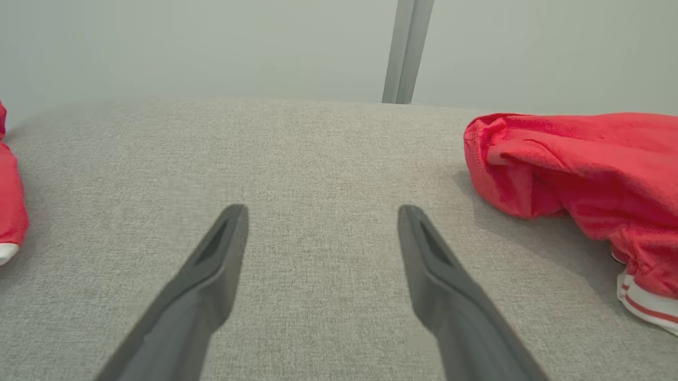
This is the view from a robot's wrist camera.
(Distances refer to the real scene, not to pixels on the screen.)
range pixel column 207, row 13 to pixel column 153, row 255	60.7 cm.
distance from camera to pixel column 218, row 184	30.1 cm.
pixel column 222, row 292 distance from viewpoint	8.2 cm.
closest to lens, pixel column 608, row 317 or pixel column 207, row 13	Pixel column 608, row 317.
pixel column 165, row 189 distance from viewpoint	29.0 cm.
